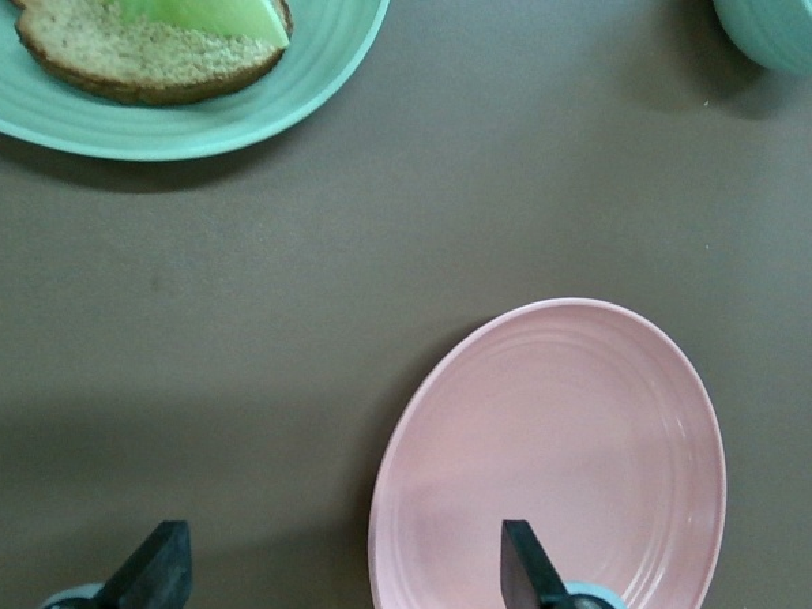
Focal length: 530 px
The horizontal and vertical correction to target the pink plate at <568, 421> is 105 mm to the right and 9 mm up.
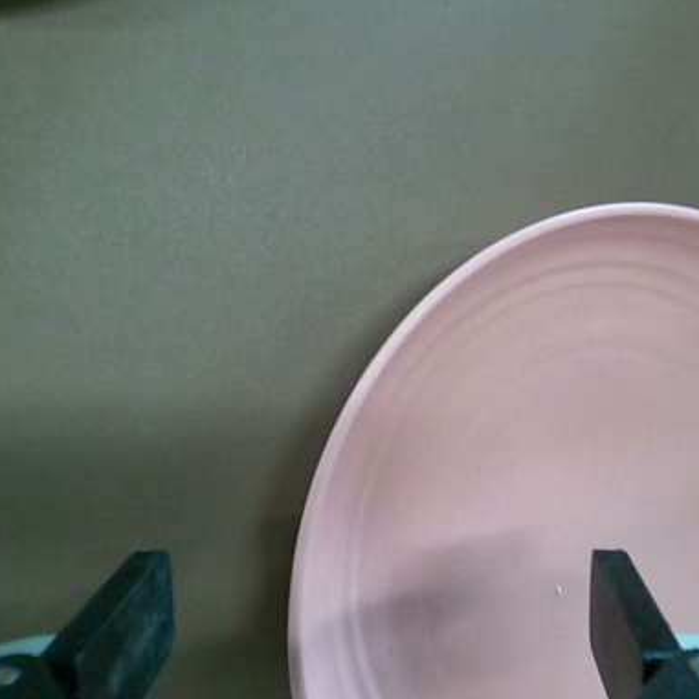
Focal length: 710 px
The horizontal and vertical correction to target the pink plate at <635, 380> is 73 mm to the right and 32 mm up.
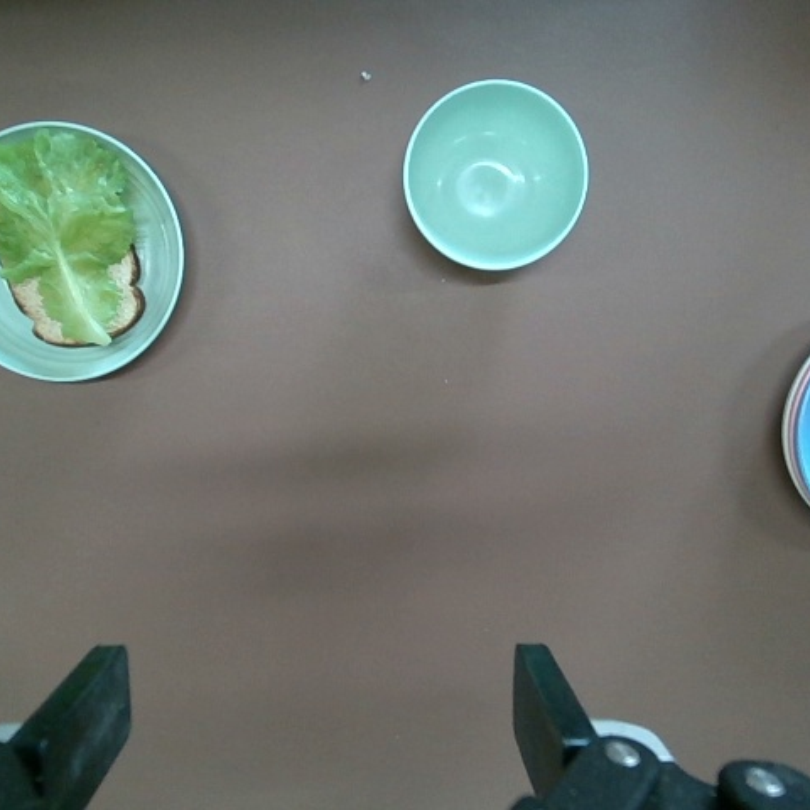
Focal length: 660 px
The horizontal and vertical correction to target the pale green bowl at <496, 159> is 112 mm to the right and 227 mm up.
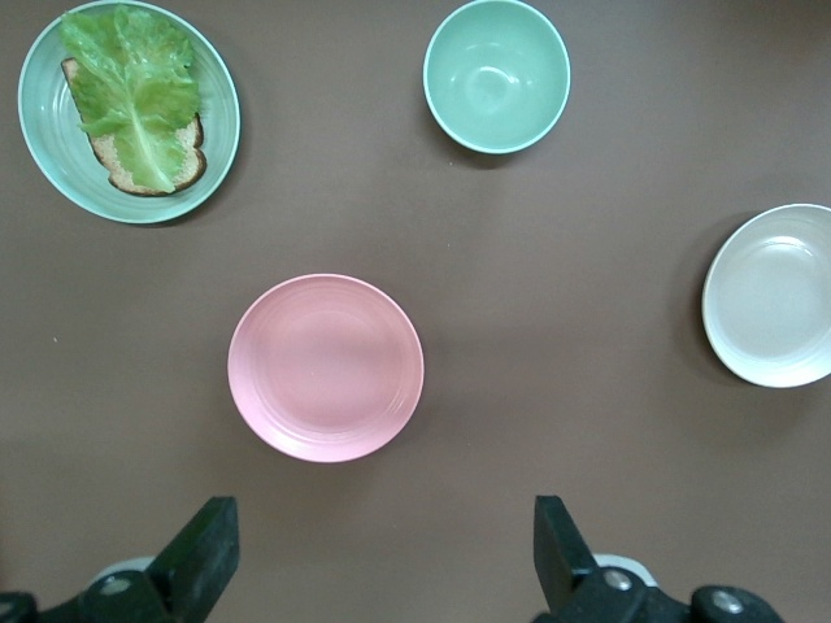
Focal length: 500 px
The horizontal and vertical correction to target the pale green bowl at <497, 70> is 85 mm to the right and 271 mm up.
